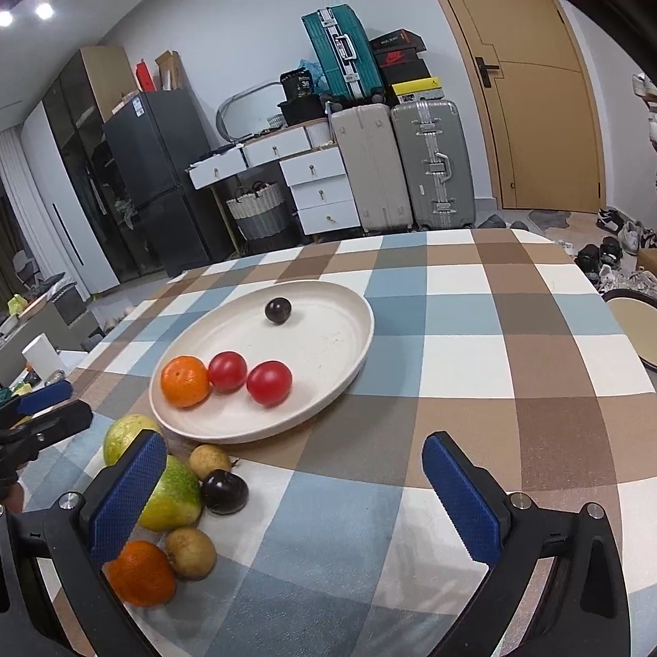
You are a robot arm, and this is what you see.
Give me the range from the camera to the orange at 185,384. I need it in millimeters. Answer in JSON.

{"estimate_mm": 236}

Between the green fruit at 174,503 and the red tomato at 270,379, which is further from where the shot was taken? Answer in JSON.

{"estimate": "red tomato"}

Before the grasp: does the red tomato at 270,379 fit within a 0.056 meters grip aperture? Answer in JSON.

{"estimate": true}

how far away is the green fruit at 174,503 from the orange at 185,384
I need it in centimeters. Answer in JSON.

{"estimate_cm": 11}

